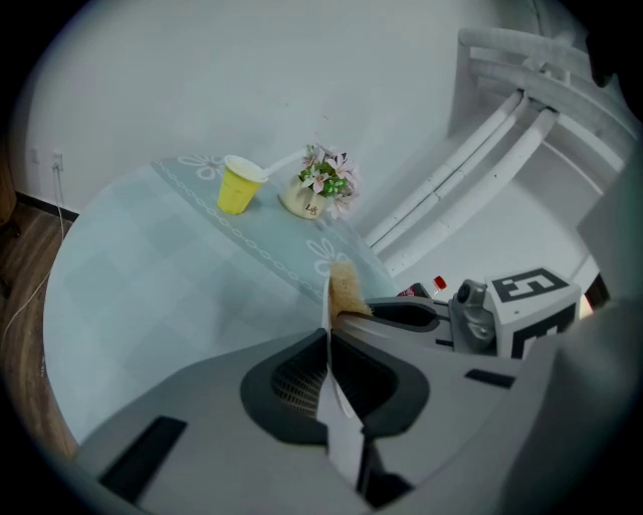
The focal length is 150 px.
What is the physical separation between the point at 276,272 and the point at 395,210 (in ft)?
2.116

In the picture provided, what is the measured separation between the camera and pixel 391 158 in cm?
73.3

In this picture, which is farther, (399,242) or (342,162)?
(399,242)

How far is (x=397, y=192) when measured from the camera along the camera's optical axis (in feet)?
2.886

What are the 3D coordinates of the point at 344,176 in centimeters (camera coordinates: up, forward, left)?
(17.2, 30.2, -4.4)

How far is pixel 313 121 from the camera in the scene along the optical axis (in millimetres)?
498

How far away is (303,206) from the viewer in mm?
364

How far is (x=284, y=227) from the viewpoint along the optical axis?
1.008ft

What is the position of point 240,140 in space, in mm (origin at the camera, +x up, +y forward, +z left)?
(452, 461, 323)

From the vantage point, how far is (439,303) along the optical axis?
135mm

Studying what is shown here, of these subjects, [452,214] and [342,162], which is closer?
[342,162]

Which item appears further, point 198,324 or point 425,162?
point 425,162

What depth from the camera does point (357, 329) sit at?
114 millimetres

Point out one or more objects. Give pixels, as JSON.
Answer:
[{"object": "white plate", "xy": [339, 427]}]

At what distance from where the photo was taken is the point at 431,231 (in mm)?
521

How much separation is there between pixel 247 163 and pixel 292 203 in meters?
0.153

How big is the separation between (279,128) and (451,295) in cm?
103.6

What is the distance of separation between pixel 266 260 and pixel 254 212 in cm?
11.5
